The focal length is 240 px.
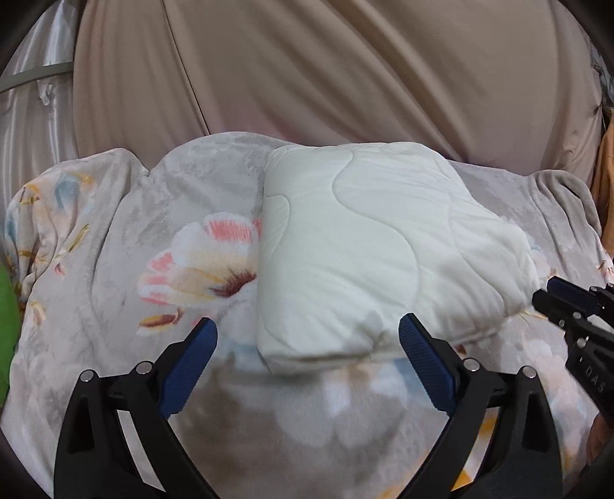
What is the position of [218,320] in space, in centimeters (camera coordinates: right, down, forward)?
(-8.5, 6.7, 21.8)

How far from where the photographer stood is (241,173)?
392mm

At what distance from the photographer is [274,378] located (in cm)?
17.7

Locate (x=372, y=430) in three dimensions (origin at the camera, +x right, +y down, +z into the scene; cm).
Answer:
(5.2, 13.6, 13.9)

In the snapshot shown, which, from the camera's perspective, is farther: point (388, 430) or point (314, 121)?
point (314, 121)

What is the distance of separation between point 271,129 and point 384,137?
0.246 meters

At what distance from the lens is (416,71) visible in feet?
1.070

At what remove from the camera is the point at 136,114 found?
1.290 feet

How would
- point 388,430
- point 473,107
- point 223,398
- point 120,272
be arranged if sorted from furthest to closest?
point 473,107 > point 120,272 > point 223,398 > point 388,430

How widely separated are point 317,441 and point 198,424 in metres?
0.095

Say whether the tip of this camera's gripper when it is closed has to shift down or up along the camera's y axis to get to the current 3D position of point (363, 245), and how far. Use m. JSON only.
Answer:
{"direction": "up", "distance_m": 0.039}

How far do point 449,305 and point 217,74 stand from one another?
53.5cm

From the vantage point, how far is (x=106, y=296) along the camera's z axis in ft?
0.756

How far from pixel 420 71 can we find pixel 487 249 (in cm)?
40.6

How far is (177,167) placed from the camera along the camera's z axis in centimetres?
39.7

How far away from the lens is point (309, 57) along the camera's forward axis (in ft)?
1.100

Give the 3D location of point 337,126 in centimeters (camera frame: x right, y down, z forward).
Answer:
(6.8, -26.2, 44.8)

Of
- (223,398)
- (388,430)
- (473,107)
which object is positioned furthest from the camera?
(473,107)

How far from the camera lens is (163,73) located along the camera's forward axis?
33.9cm

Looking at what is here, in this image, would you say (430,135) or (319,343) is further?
(430,135)

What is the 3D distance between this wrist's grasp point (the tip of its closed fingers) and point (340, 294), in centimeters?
3.0

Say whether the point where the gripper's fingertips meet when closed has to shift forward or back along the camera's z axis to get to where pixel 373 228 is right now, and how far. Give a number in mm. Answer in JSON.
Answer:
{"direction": "forward", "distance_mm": 30}

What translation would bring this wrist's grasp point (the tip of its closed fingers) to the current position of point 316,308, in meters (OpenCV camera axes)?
(0.008, 0.001, 0.018)

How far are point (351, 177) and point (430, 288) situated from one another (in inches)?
4.53

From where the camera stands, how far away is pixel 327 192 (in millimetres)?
192

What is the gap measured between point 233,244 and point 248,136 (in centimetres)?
25.7
